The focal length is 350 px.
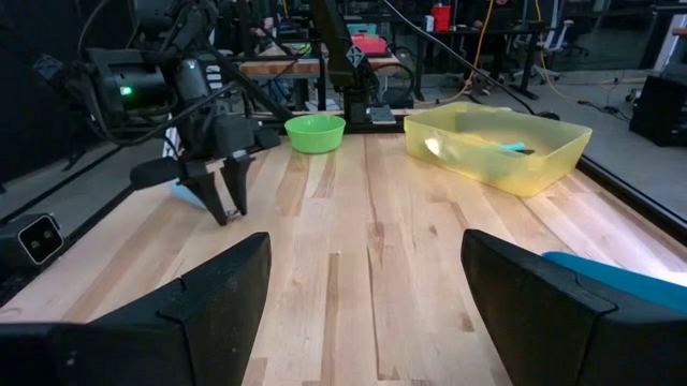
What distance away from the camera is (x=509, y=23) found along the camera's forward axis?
355.9 centimetres

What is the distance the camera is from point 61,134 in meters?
2.718

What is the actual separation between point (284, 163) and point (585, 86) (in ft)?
15.878

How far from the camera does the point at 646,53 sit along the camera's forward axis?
432.9 cm

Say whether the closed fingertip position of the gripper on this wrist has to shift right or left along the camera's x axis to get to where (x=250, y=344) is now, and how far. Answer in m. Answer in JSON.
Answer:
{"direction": "left", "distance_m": 0.034}

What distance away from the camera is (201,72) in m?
0.419

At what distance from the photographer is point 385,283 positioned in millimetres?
357

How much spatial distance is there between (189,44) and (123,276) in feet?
0.866

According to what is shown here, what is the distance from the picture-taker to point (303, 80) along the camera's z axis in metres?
1.793

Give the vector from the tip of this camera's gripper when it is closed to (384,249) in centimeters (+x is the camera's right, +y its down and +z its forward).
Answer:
(4.1, 4.9, 29.8)

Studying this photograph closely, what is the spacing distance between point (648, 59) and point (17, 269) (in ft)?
19.746

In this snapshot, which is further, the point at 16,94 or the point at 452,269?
the point at 16,94

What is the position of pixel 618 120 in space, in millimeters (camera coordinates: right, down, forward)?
(2604, -661, 3234)

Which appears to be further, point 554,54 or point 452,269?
point 554,54

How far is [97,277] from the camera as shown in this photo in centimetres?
37.4

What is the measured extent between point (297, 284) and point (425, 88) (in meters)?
4.204

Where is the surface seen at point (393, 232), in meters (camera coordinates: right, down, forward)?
(0.066, 0.051, 0.437)

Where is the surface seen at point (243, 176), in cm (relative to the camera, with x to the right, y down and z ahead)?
(-12.8, -2.0, 45.8)

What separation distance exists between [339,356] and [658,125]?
3.542 meters

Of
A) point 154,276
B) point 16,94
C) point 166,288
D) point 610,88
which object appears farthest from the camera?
point 610,88

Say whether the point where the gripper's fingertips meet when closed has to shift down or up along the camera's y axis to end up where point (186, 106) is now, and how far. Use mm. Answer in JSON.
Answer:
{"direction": "up", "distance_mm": 117}

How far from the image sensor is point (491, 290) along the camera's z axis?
0.099 metres

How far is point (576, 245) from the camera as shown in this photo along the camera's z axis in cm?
40.2

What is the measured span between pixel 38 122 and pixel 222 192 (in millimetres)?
2898

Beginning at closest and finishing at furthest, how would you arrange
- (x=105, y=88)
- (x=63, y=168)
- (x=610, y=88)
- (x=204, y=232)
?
1. (x=105, y=88)
2. (x=204, y=232)
3. (x=63, y=168)
4. (x=610, y=88)

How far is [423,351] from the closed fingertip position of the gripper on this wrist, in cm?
22.0

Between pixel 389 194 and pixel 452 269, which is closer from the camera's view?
pixel 452 269
